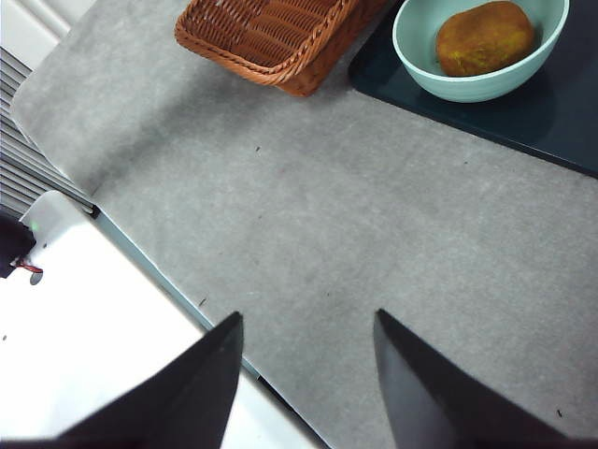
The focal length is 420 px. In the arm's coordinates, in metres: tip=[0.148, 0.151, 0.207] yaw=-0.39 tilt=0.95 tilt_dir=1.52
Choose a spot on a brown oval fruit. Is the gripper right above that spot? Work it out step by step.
Brown oval fruit: pixel (482, 39)
Where the gripper would land: (427, 399)
Gap right in the picture ≈ 0.081 m
Gap up in the picture ≈ 0.237 m
Picture right, in the arm's axes = (cos(yaw), sin(yaw)) = (cos(-0.39), sin(-0.39)) = (0.925, -0.380)
Picture up, in the arm's axes = (-sin(yaw), cos(yaw)) = (0.380, 0.925)
Move = gap right * picture right + gap up * picture up = 0.081 * (0.925, -0.380) + 0.237 * (0.380, 0.925) = (0.165, 0.188) m
Target = tip + move = (0.148, 0.151) + (0.165, 0.188) = (0.313, 0.339) m
Distance to move = sqrt(0.165^2 + 0.188^2) = 0.250 m
Lined up (within 0.02 m)? 0.250 >= 0.02, so no
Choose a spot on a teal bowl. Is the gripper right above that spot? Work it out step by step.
Teal bowl: pixel (420, 18)
Where the gripper would land: (427, 399)
Gap right in the picture ≈ 0.042 m
Gap up in the picture ≈ 0.283 m
Picture right, in the arm's axes = (cos(yaw), sin(yaw)) = (cos(-0.39), sin(-0.39)) = (0.925, -0.380)
Picture up, in the arm's axes = (-sin(yaw), cos(yaw)) = (0.380, 0.925)
Move = gap right * picture right + gap up * picture up = 0.042 * (0.925, -0.380) + 0.283 * (0.380, 0.925) = (0.146, 0.246) m
Target = tip + move = (0.148, 0.151) + (0.146, 0.246) = (0.294, 0.397) m
Distance to move = sqrt(0.146^2 + 0.246^2) = 0.286 m
Lined up (within 0.02 m)? 0.286 >= 0.02, so no
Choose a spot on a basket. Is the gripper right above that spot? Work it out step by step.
Basket: pixel (283, 44)
Where the gripper would land: (427, 399)
Gap right in the picture ≈ -0.101 m
Gap up in the picture ≈ 0.356 m
Picture right, in the arm's axes = (cos(yaw), sin(yaw)) = (cos(-0.39), sin(-0.39)) = (0.925, -0.380)
Picture up, in the arm's axes = (-sin(yaw), cos(yaw)) = (0.380, 0.925)
Move = gap right * picture right + gap up * picture up = -0.101 * (0.925, -0.380) + 0.356 * (0.380, 0.925) = (0.042, 0.368) m
Target = tip + move = (0.148, 0.151) + (0.042, 0.368) = (0.190, 0.519) m
Distance to move = sqrt(0.042^2 + 0.368^2) = 0.370 m
Lined up (within 0.02 m)? 0.370 >= 0.02, so no
